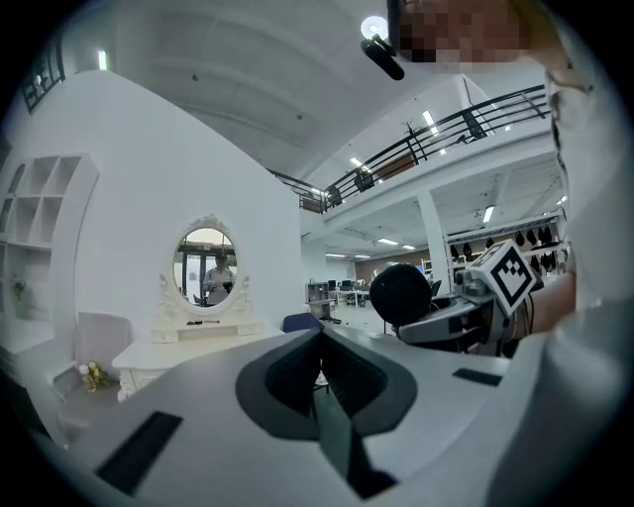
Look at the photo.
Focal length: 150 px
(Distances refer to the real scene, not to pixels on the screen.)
* **est. distance point (232, 194) to point (351, 127):** 12.4 ft.
* **point (404, 202)-point (269, 204) closer to camera:** Point (269, 204).
* **point (232, 194) distance from viewpoint:** 3.4 ft.
* **depth of point (406, 281):** 0.5 ft.
* **range to point (330, 125):** 10.8 ft.
* **point (283, 120) depth:** 10.4 ft.
* **measured depth of point (351, 127):** 10.2 ft.
